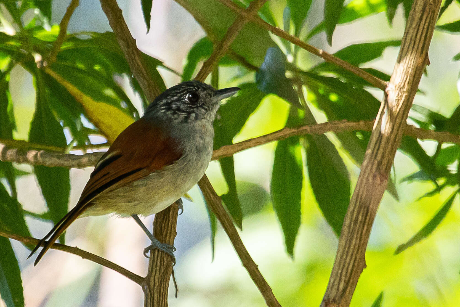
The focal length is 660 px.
- From this vantage point, how far off is the spot at pixel (71, 82)? Measure in centimetres.
- 35.2 cm
- From this vantage point, how far off is the bird at pixel (150, 161)? Measure in centimetres.
- 31.1 cm
- From this vantage point, how far off is the green leaf at pixel (49, 137)? Measure in centimetres.
- 35.8 cm
